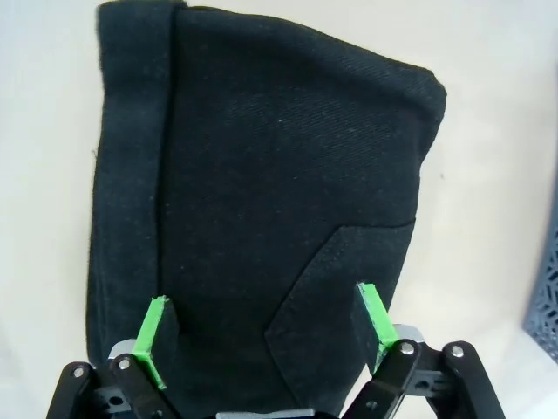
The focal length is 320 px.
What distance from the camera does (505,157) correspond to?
0.19 m

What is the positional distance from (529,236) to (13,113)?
387mm

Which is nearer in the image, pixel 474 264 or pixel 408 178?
pixel 408 178

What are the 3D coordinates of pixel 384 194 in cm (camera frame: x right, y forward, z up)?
(4.4, 12.8, 1.0)

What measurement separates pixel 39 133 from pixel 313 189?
152 millimetres

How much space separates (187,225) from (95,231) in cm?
4.3

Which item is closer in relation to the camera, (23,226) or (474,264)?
(23,226)

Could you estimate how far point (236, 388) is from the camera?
5.94 inches

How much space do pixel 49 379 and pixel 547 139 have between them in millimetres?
451

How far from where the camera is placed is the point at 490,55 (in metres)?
0.16

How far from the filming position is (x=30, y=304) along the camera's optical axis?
16.3cm

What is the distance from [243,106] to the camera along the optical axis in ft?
0.37

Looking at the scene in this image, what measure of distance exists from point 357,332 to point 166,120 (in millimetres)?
117

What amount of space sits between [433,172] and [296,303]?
11.7cm

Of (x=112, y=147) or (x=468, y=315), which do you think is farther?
(x=468, y=315)

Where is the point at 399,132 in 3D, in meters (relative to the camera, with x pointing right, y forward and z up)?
(0.049, 0.118, 0.034)

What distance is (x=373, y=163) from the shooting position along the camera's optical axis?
4.80 inches

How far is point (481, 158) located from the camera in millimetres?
183

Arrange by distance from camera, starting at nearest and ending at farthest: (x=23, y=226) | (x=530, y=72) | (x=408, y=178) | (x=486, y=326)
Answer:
1. (x=408, y=178)
2. (x=23, y=226)
3. (x=530, y=72)
4. (x=486, y=326)

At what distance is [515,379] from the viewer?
0.28 m

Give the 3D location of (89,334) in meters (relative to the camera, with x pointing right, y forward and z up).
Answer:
(-0.105, 0.146, -0.065)

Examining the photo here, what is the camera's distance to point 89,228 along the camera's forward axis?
157 millimetres

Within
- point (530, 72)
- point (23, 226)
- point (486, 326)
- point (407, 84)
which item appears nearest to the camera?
point (407, 84)
